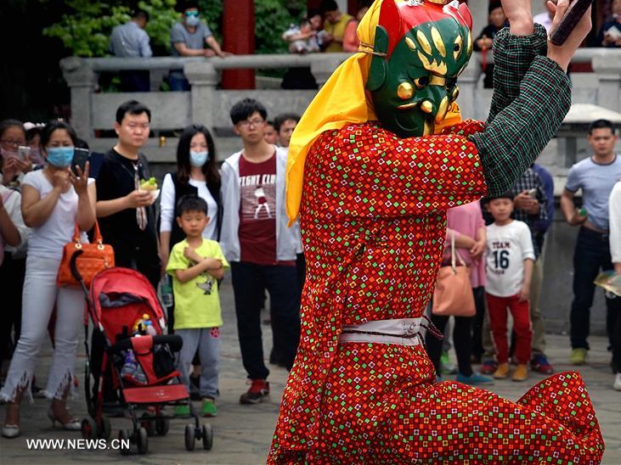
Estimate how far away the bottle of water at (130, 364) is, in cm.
711.7
